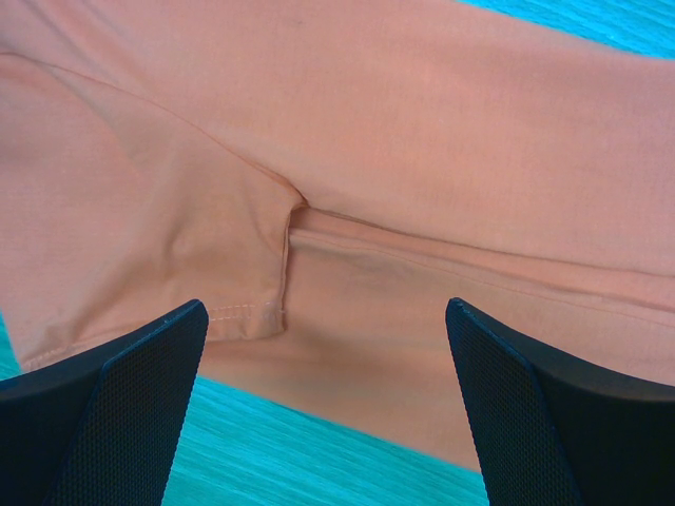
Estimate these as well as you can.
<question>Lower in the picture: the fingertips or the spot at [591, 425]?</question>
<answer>the spot at [591, 425]</answer>
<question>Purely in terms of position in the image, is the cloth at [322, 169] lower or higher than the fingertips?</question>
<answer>higher</answer>
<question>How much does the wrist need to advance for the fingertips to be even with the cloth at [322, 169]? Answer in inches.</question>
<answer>3.5</answer>
